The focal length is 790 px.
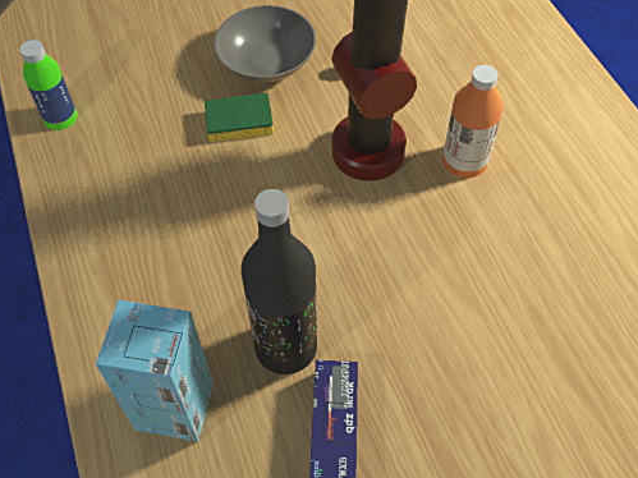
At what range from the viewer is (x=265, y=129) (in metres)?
1.124

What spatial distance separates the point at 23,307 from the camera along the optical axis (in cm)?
200.2

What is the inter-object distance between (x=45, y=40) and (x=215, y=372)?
2.122ft

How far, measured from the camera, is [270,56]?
3.986ft

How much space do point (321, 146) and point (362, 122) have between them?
119 millimetres

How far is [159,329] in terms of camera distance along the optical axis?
765mm

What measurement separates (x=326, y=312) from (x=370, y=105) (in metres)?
0.260

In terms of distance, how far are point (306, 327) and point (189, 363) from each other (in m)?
0.133

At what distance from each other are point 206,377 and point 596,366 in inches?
17.90

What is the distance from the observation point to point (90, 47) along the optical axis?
123.5 centimetres

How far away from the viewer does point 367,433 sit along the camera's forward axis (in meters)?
0.902

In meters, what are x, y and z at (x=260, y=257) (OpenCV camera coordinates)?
(-0.057, 0.018, 0.761)

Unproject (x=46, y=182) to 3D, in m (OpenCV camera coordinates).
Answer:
(-0.381, -0.080, 1.095)

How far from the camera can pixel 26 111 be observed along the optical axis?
1.165 m

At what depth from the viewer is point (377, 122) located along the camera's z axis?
1.016 meters

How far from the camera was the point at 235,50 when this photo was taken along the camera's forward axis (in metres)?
1.213

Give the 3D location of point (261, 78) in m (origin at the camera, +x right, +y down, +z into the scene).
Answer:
(-0.084, -0.233, 1.140)
